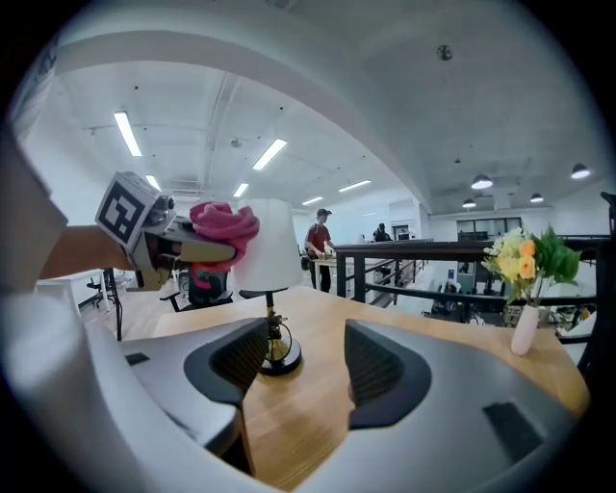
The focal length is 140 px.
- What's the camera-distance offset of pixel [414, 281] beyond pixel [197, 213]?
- about 2.25 m
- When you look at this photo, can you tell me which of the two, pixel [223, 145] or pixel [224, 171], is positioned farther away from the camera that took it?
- pixel [224, 171]
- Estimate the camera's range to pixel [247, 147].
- about 3.08 m
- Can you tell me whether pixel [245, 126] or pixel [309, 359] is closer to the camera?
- pixel [309, 359]
